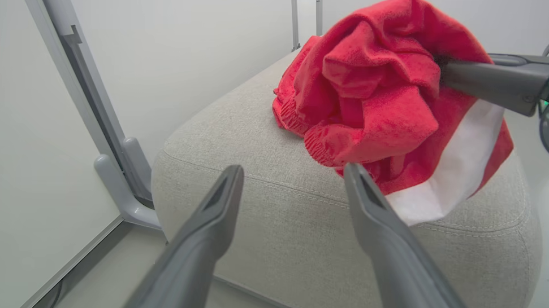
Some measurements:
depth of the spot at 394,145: 140 mm
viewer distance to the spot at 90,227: 643 mm
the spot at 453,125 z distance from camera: 161 mm
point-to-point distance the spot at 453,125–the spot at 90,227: 731 mm
